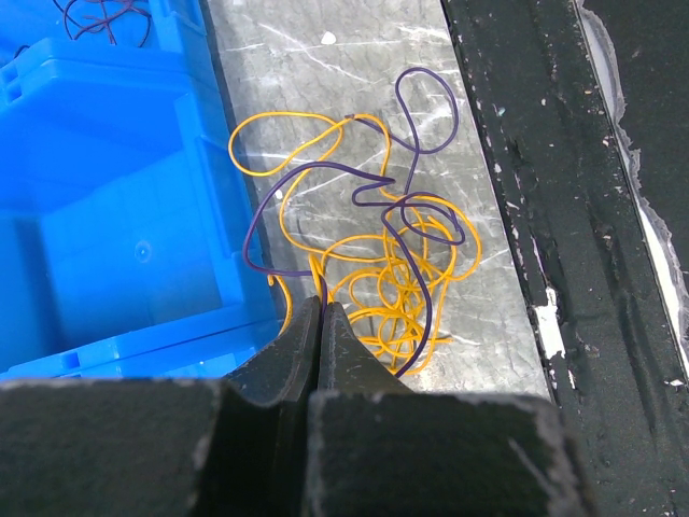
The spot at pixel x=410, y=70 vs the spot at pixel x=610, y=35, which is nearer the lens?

Of the spot at pixel x=410, y=70 and the spot at pixel x=610, y=35, the one in front from the camera's view is the spot at pixel x=610, y=35.

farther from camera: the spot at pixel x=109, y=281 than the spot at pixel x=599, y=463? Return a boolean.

true

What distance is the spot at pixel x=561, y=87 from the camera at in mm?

From the lens, the spot at pixel x=561, y=87 is about 227 millimeters away.

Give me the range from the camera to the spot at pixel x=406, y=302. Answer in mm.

From the viewpoint of this photo, the spot at pixel x=406, y=302 is 259 millimeters away.

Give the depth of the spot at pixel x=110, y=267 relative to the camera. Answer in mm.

The depth of the spot at pixel x=110, y=267 is 340 millimeters.

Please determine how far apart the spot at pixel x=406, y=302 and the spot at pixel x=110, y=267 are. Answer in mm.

Between the spot at pixel x=406, y=302 and the spot at pixel x=110, y=267, the distance is 242 millimeters.

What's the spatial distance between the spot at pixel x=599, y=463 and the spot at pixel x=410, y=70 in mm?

The straight-line distance between the spot at pixel x=599, y=463 and the spot at pixel x=410, y=70 is 247 millimeters.

